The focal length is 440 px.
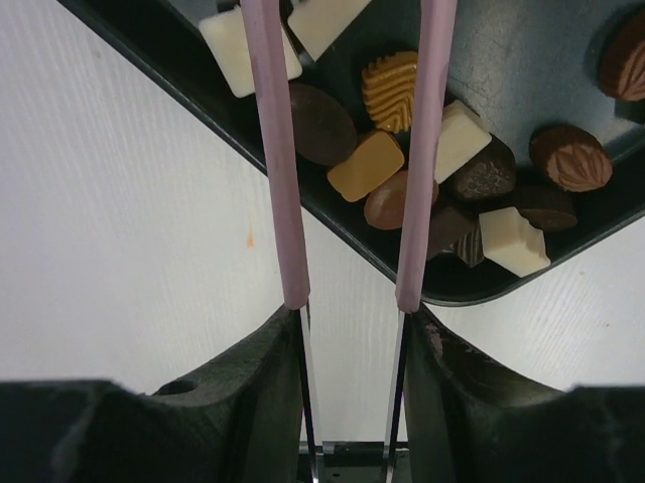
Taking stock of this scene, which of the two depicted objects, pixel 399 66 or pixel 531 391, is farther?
pixel 399 66

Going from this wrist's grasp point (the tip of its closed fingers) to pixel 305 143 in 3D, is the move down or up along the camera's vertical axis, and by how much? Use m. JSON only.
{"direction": "up", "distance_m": 0.057}

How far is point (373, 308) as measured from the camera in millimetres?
255

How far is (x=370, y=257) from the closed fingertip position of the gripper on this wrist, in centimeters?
5.2

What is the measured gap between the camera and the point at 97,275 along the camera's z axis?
9.81 inches

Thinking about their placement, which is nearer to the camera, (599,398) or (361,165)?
(599,398)

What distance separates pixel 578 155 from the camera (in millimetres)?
172

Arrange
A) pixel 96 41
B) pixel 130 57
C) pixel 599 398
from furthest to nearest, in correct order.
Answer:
pixel 96 41 → pixel 130 57 → pixel 599 398

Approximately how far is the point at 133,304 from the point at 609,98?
0.265m

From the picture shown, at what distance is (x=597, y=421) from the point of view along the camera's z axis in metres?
0.031

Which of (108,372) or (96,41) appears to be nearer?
(96,41)

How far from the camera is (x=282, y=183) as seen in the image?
0.102m

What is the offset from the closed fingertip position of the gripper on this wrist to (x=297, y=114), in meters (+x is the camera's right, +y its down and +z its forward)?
(-0.020, -0.067, 0.017)

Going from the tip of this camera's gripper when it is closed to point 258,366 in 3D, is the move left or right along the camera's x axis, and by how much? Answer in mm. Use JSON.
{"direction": "left", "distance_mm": 23}

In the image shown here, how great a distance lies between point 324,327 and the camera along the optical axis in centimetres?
26.7

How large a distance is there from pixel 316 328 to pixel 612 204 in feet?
0.564

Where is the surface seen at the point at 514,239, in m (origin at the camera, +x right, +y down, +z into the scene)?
(0.080, -0.001, 0.175)

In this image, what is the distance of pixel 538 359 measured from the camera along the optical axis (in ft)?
0.916

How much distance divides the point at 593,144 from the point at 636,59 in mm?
35

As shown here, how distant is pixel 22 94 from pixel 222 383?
6.96 inches

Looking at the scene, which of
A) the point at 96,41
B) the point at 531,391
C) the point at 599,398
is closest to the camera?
the point at 599,398

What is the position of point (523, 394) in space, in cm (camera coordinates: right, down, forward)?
(3.0, 2.3, 6.1)

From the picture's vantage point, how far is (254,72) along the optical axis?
96 mm

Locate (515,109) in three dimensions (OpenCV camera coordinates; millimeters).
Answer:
(81, -56, 177)

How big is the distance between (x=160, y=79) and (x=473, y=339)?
223mm

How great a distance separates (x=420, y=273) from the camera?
0.376 feet

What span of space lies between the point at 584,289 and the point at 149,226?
0.788 ft
